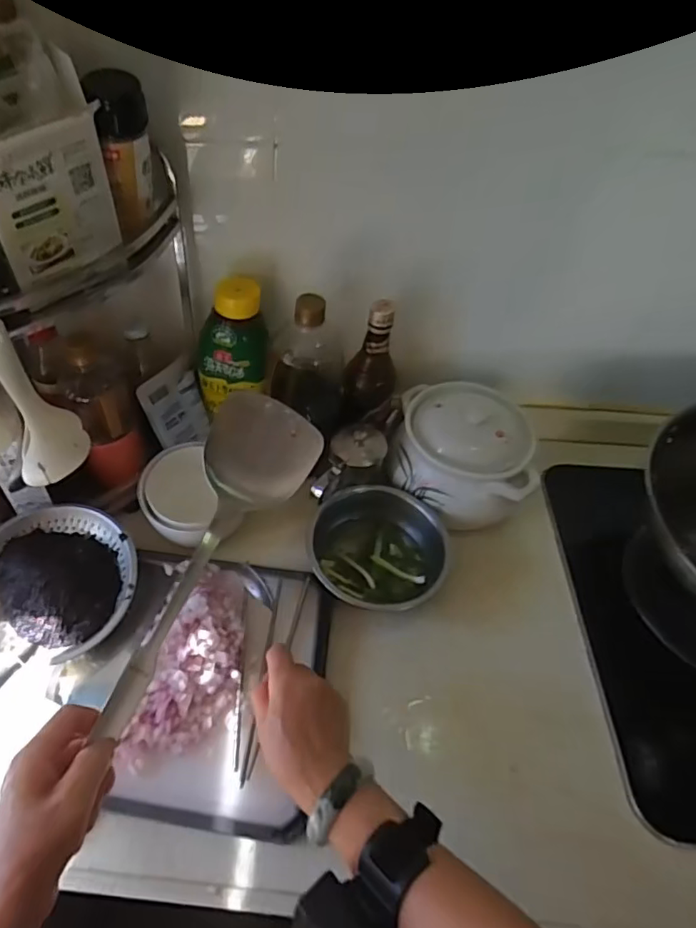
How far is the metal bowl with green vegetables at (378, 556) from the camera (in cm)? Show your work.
Edges: (308, 549), (449, 549)
True span ≈ 16.8 cm
Apparent span = 449 - 308 = 141 px
Focal length ≈ 560 px
Depth = focal length × true span / apparent span = 560 × 16.8 / 141 = 66.7 cm
